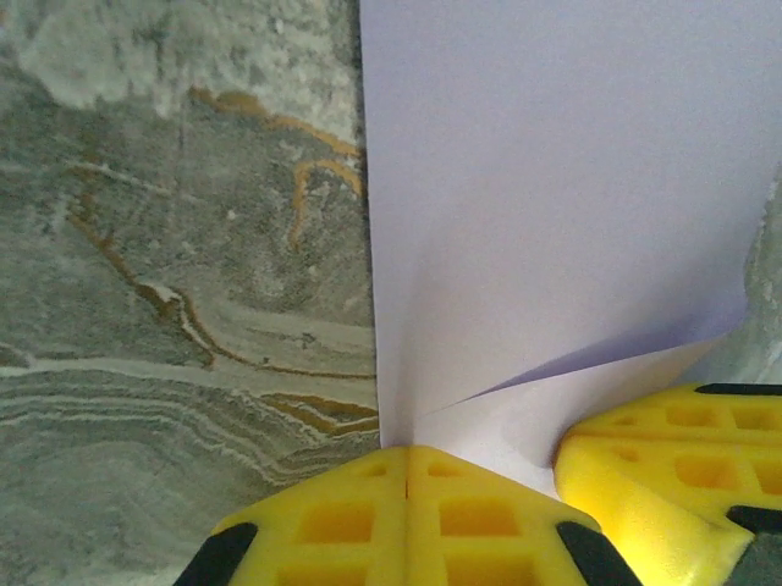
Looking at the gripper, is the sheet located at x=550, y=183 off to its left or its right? Right!
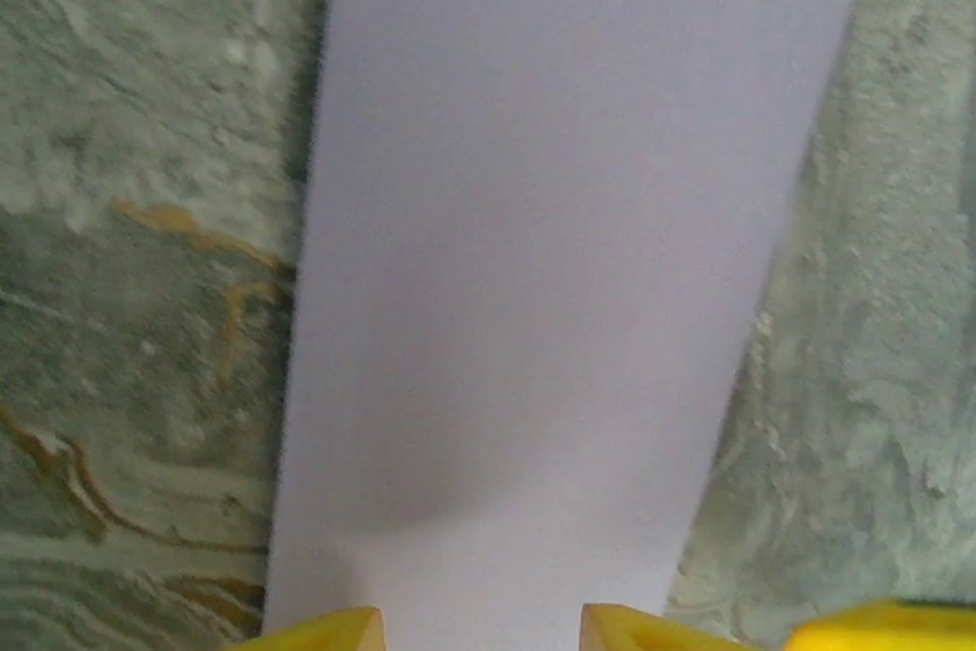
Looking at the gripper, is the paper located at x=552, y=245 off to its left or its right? Right!
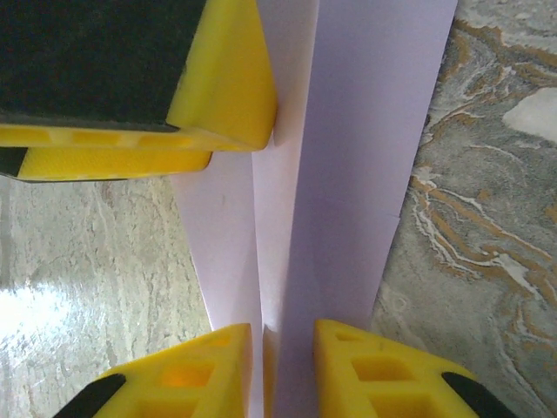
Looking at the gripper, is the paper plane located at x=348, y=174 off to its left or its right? Right!
